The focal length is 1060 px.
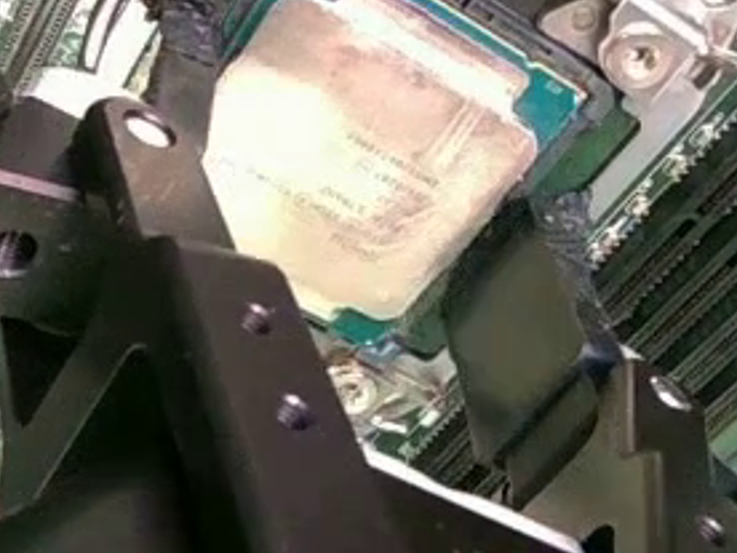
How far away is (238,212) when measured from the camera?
0.149 meters

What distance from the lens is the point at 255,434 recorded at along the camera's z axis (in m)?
0.074

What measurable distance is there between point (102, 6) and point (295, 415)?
0.270 feet

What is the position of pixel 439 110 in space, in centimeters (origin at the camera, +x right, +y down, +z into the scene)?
(0.9, -2.2, 14.2)

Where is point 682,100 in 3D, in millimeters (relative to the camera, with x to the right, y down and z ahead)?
(43, -25, 150)

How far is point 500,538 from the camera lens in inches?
3.55

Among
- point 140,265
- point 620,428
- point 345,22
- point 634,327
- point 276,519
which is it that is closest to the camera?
point 276,519

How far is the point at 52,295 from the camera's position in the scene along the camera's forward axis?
0.104 meters

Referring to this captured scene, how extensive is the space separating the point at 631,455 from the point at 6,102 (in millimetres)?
71

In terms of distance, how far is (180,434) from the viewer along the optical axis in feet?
0.252

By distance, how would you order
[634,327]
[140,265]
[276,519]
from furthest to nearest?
[634,327], [140,265], [276,519]

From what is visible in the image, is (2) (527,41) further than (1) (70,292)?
Yes

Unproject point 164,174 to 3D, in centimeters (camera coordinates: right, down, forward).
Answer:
(-2.0, -1.0, 10.3)

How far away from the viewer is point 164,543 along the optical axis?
2.75 inches

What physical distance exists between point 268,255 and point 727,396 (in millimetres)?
83

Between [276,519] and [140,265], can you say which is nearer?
[276,519]

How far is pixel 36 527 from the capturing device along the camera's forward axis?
66 mm

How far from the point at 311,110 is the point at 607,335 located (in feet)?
0.156

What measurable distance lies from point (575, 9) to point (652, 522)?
0.242ft

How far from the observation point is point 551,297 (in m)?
0.137

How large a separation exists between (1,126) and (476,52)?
2.58 inches

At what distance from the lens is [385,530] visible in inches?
2.88

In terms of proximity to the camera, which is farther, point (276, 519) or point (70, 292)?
point (70, 292)
